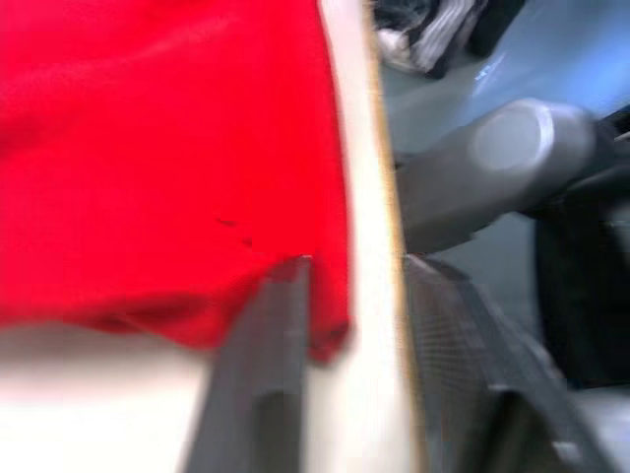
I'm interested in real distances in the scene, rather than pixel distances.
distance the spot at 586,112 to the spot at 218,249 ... 0.338 m.
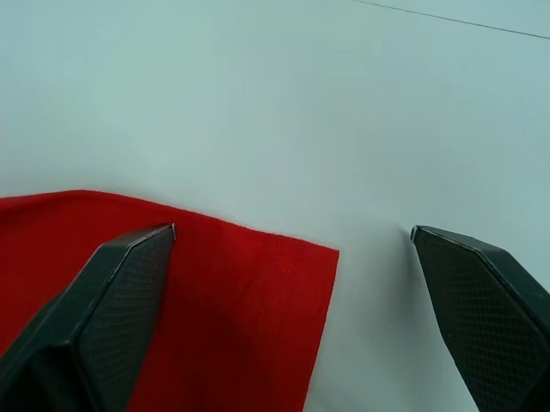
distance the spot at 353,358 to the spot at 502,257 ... 0.044 m.
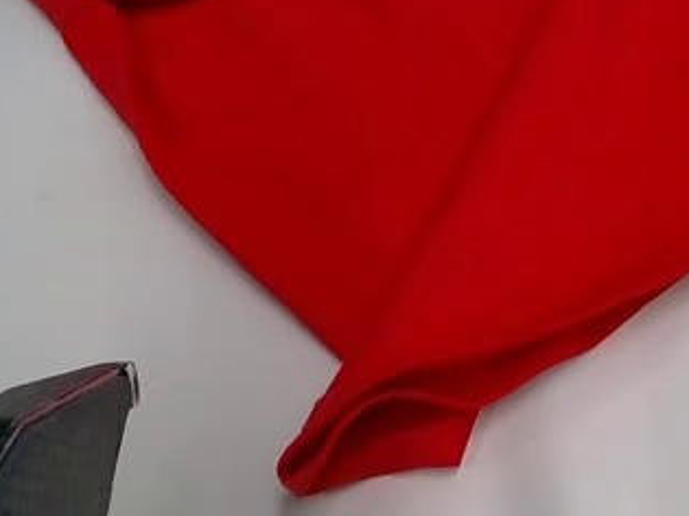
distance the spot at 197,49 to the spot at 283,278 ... 0.106 m.
